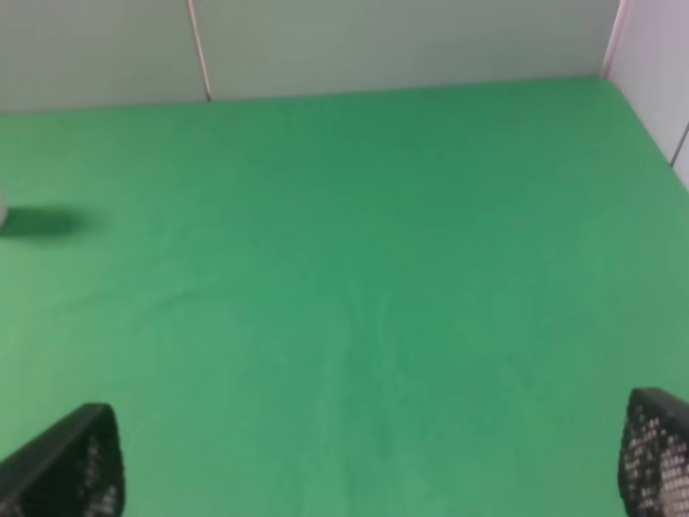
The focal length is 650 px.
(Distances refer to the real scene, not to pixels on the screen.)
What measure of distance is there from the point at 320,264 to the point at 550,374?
186mm

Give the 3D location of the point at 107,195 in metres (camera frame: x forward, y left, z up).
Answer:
(0.568, 0.206, 0.055)

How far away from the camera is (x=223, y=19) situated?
23.93 inches

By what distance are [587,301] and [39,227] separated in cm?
43.3

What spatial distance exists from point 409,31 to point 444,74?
0.062 meters

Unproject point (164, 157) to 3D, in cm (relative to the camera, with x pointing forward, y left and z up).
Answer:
(60.2, 16.7, 9.3)

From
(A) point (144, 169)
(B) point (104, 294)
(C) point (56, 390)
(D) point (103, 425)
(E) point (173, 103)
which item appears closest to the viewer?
(D) point (103, 425)

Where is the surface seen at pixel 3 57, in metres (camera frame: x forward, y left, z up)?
(0.613, 0.318, 0.187)

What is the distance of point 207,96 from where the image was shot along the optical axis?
0.664m

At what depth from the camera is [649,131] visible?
62.1 cm

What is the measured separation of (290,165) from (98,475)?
508 millimetres

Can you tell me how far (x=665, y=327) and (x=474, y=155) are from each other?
22.7 cm

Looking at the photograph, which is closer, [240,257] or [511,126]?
[240,257]

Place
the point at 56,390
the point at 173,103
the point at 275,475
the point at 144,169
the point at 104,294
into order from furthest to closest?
the point at 173,103 > the point at 144,169 > the point at 104,294 > the point at 56,390 > the point at 275,475

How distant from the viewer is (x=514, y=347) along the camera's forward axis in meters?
0.448

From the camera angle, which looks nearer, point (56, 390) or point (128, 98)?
point (56, 390)

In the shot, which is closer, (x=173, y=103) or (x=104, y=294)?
(x=104, y=294)

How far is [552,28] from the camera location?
25.54 inches

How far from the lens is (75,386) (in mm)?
433

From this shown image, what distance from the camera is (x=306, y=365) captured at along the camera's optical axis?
1.444 feet

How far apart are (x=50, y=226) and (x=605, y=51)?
554 mm

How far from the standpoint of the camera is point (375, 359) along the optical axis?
1.452 feet

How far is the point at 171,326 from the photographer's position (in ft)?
1.530
